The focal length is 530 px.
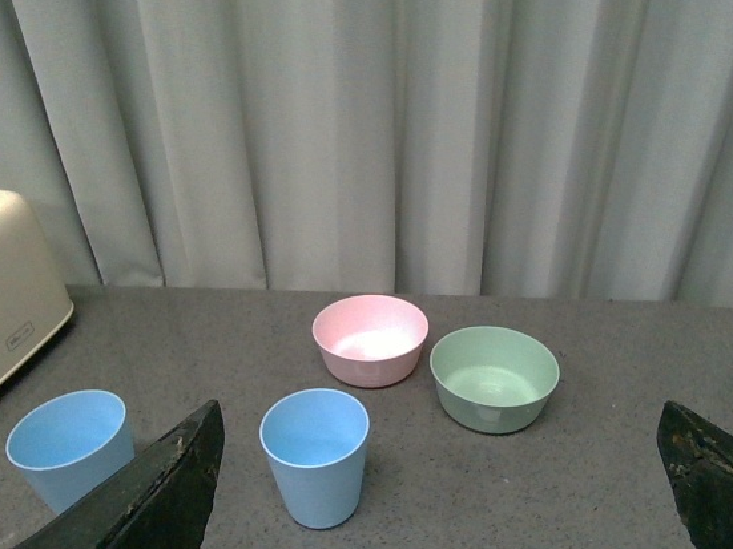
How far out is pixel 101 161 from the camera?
62.5 centimetres

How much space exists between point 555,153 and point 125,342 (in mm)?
545

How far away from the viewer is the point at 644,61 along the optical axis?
0.59 metres

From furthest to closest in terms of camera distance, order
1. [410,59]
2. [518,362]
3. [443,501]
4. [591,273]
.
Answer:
[591,273]
[410,59]
[518,362]
[443,501]

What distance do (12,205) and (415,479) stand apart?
492 millimetres

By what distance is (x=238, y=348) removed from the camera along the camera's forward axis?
59.9 centimetres

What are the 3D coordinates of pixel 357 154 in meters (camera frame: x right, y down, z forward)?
(-0.010, -0.136, 0.611)

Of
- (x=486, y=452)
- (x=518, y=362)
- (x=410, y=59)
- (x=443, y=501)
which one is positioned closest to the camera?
(x=443, y=501)

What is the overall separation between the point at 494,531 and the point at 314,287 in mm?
415

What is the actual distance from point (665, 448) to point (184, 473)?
8.4 cm

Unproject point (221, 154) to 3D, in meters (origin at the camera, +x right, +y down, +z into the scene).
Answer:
(-0.165, -0.136, 0.618)

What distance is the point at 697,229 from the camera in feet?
2.18

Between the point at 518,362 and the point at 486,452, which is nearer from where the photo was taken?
the point at 486,452

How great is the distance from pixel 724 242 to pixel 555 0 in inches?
14.94

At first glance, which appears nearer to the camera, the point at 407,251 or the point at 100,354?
the point at 100,354

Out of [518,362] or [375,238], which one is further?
[375,238]

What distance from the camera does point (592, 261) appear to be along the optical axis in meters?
0.72

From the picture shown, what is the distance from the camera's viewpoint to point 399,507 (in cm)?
40.5

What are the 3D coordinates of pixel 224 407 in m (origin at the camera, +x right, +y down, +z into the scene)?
(-0.138, 0.130, 0.514)

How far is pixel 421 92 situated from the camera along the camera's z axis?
60.3 cm

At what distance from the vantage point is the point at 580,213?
2.175 ft

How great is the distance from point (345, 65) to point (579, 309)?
1.342ft

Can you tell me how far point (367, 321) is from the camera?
61.0cm
